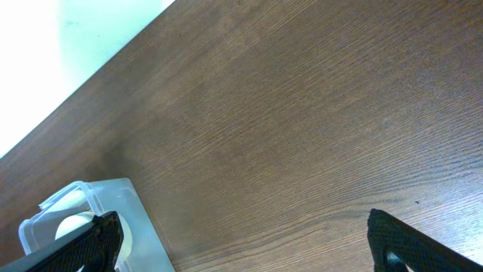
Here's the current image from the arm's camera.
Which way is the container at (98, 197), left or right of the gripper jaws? Left
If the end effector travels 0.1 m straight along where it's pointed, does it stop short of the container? Yes
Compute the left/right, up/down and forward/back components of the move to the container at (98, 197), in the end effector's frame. 0.212 m to the left; 0.165 m down; 0.219 m forward
